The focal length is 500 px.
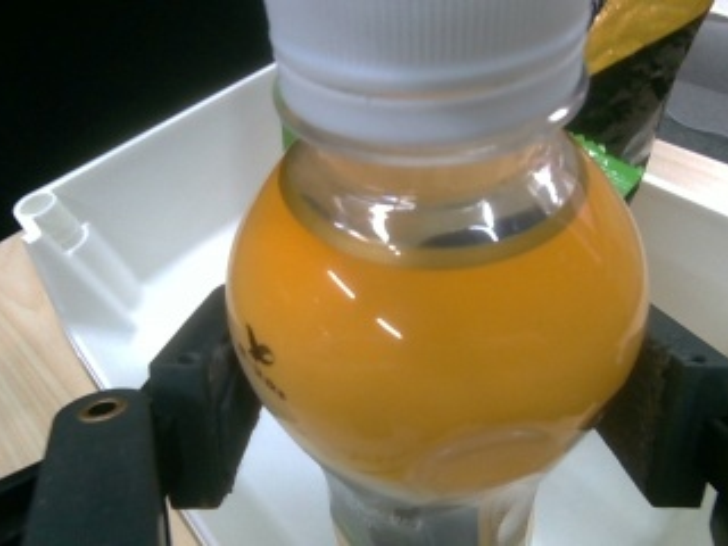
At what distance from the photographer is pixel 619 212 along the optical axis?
0.07 meters

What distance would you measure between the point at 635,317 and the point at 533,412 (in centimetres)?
2.1

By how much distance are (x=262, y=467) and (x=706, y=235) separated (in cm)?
20.4

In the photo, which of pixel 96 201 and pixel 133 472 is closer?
pixel 133 472

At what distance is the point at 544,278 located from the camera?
60mm

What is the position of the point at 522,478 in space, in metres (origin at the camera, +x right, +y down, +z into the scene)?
(0.022, 0.029, 0.069)

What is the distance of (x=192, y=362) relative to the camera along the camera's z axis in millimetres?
72

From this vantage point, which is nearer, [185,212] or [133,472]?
[133,472]

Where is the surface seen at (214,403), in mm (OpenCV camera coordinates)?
(-22, 19, 74)

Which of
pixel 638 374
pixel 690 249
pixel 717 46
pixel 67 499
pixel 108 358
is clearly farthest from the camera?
pixel 717 46

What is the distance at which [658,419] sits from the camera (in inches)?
2.97

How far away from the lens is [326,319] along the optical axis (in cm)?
6.1

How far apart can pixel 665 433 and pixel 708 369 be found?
0.039 feet

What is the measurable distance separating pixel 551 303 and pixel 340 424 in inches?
1.20

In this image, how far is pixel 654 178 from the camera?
19.1 centimetres

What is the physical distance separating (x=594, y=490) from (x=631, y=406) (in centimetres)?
13.7

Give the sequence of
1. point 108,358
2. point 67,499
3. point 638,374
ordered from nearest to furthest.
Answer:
point 67,499 → point 638,374 → point 108,358

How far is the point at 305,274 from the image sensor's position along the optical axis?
0.06 m

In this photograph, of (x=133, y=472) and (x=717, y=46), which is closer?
(x=133, y=472)

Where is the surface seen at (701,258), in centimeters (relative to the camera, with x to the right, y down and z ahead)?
(13.1, -0.6, 18.8)

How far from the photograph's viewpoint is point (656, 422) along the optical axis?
0.08 metres

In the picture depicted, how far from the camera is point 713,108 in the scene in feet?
4.37

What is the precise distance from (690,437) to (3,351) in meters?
0.33
